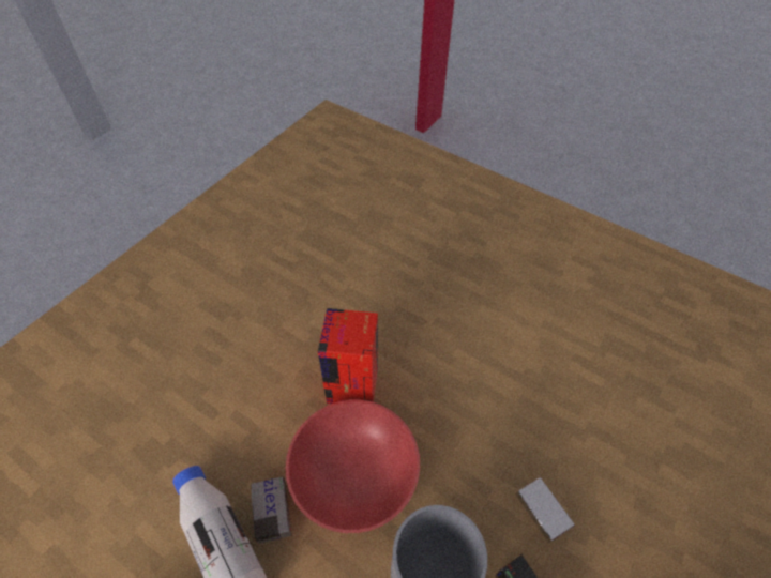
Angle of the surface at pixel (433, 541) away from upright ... 90°
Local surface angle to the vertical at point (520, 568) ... 90°
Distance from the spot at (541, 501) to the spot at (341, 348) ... 266 mm
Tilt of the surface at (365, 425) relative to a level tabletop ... 48°
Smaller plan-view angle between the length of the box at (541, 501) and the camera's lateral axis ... 61°
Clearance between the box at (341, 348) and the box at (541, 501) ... 185 mm
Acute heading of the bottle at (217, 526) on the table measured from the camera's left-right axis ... 55°
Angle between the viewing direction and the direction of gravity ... 37°
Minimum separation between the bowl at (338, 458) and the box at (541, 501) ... 111 mm
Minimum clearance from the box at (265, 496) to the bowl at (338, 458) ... 13 mm
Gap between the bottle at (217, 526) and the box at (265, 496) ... 6 mm
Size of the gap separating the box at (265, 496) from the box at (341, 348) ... 101 mm
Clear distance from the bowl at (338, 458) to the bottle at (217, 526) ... 57 mm
